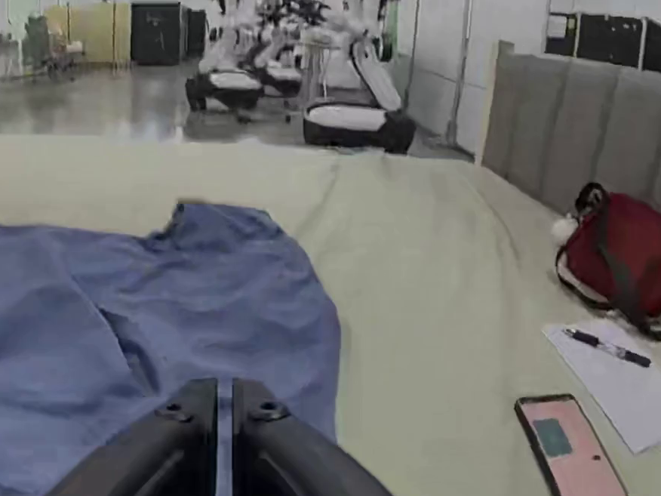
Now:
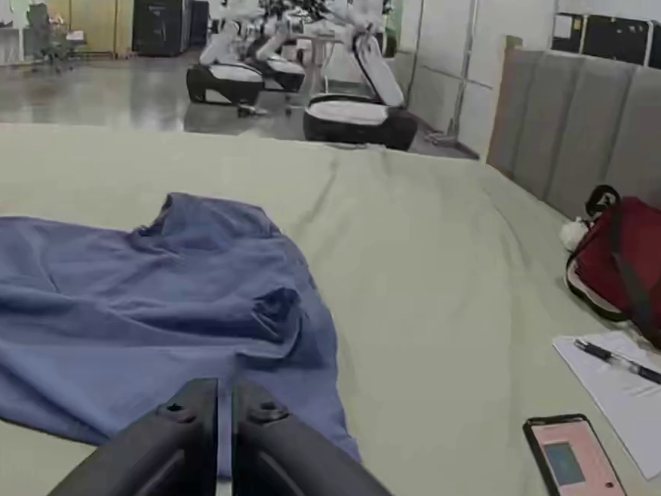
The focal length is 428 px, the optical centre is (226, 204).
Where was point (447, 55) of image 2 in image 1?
[443, 58]
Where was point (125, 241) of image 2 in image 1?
[140, 245]
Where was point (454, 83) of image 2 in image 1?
[451, 86]
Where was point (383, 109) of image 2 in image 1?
[381, 114]
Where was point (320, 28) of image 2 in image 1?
[316, 34]
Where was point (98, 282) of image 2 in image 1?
[116, 282]
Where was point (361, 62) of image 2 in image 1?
[358, 67]
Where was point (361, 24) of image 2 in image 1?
[357, 30]
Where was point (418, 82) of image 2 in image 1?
[415, 86]
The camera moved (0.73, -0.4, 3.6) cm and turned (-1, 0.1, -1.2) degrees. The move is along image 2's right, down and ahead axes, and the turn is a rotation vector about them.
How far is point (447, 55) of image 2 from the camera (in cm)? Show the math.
Match in image 1: (443, 58)
Lens distortion: too large to triangulate
Depth by eye ≈ 320.2 cm
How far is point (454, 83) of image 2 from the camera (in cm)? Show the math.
Match in image 1: (451, 86)
Lens distortion: too large to triangulate
Depth by eye ≈ 311.7 cm
